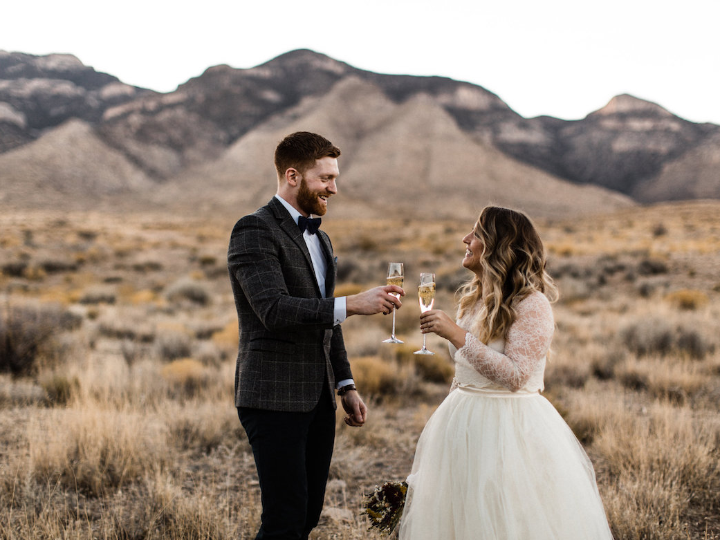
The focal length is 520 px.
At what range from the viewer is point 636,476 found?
4.01 metres

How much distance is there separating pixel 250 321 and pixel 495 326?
1.20 m

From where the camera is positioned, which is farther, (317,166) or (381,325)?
(381,325)

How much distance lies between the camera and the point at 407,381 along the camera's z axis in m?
7.45

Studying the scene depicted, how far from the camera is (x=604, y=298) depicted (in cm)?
1445

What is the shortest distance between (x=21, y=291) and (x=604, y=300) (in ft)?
55.6

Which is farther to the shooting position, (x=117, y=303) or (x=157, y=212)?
(x=157, y=212)

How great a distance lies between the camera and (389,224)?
50.5 metres

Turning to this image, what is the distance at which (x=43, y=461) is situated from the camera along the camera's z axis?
423cm

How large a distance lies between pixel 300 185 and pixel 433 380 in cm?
618

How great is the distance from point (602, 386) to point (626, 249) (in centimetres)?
1529

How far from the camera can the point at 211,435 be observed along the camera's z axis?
5.30 m

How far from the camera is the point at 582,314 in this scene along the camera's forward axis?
1291 cm

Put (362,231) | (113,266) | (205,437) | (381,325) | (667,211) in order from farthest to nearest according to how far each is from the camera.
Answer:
(667,211) → (362,231) → (113,266) → (381,325) → (205,437)

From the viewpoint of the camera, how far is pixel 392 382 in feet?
24.5

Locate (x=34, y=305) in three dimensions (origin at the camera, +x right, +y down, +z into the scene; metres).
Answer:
(-6.39, 0.69, 10.37)

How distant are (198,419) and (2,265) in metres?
17.5

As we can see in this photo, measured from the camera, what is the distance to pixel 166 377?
284 inches

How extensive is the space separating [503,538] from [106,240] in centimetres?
3208

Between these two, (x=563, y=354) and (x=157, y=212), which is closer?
(x=563, y=354)

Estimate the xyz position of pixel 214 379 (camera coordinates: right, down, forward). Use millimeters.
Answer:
(-2027, 1537, 7308)

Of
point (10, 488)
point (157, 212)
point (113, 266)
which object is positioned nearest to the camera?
point (10, 488)

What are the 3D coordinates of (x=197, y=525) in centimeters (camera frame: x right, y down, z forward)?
(-105, 166, 339)
